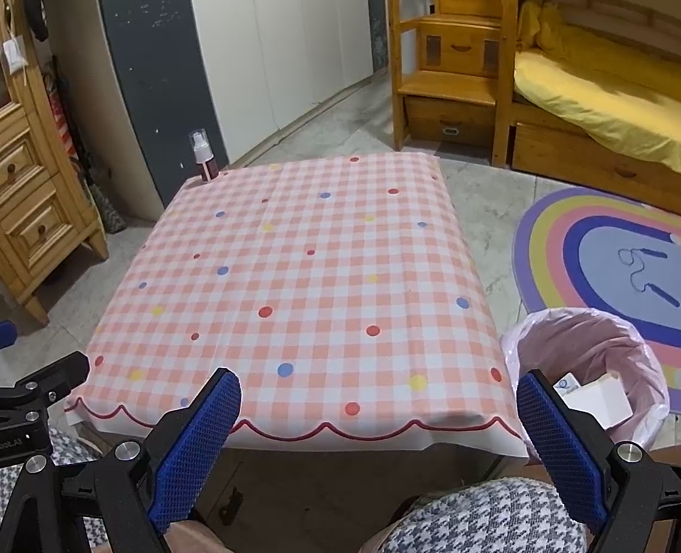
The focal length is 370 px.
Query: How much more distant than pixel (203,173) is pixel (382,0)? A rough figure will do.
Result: With pixel (203,173) set to zero depth, pixel (382,0) sits at 61 in.
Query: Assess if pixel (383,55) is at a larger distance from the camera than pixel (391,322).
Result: yes
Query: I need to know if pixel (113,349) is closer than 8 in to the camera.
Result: no
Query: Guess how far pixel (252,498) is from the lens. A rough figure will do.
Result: The depth of pixel (252,498) is 24 in.
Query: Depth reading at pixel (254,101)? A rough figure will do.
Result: Seen from the camera, pixel (254,101) lies at a depth of 60 in.
